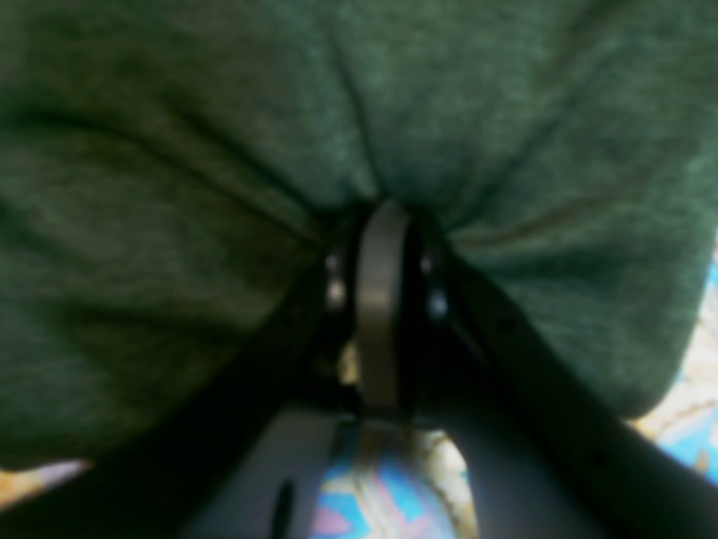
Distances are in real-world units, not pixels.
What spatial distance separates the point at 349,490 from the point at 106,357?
0.249ft

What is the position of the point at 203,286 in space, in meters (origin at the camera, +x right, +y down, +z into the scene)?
(-0.038, 0.004, 0.124)

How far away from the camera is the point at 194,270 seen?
126 millimetres

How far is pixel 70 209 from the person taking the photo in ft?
0.422

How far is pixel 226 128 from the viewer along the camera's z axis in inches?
4.84

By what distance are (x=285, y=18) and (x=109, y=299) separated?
0.273 feet

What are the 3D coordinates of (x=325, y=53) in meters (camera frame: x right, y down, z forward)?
(-0.008, -0.052, 0.119)

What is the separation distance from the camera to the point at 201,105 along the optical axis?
0.407 feet

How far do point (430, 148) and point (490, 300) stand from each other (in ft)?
0.141

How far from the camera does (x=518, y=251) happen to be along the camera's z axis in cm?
11.2

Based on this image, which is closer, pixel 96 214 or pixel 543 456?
pixel 543 456

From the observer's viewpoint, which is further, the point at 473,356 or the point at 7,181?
the point at 7,181

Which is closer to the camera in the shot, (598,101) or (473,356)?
(473,356)

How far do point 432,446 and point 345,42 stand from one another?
10.9 centimetres

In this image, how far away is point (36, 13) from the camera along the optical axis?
0.121m

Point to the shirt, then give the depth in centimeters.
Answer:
(323, 131), 11.6 centimeters

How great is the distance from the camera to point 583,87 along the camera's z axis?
0.378 feet

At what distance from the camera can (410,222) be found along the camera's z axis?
0.342 ft
